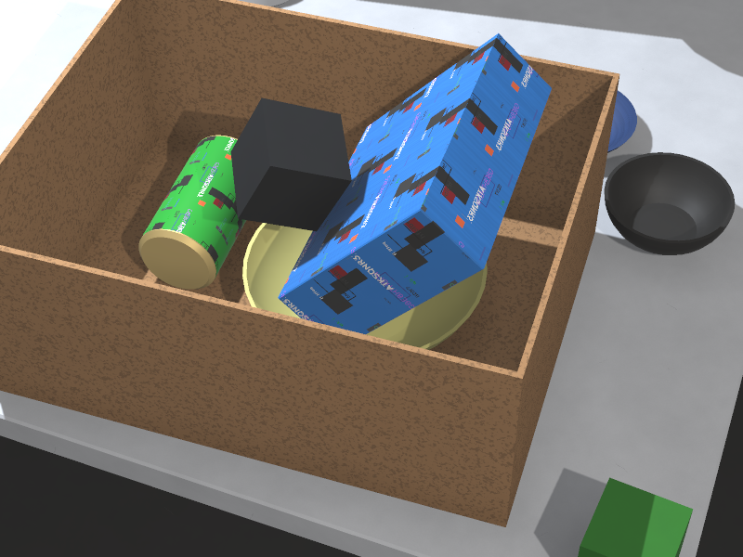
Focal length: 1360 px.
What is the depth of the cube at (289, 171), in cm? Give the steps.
Real size ≈ 8.6 cm
Opposite edges: (281, 224), (301, 105)
Size in the image = √((301 − 281)² + (224 − 105)²) = 121 px
Distance = focal length × real size ÷ size in the image = 1360 × 8.6 ÷ 121 = 96.7 cm
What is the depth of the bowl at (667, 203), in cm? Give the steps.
Real size ≈ 10.3 cm
Opposite edges: (606, 203), (734, 203)
Size in the image = 734 − 606 = 128 px
Distance = focal length × real size ÷ size in the image = 1360 × 10.3 ÷ 128 = 109.4 cm
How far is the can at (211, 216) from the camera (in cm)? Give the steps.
Real size ≈ 6.5 cm
Opposite edges: (169, 191), (239, 233)
Size in the image = √((239 − 169)² + (233 − 191)²) = 82 px
Distance = focal length × real size ÷ size in the image = 1360 × 6.5 ÷ 82 = 107.8 cm
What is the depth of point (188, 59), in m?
1.137
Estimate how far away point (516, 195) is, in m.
1.129
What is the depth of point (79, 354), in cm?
96.1
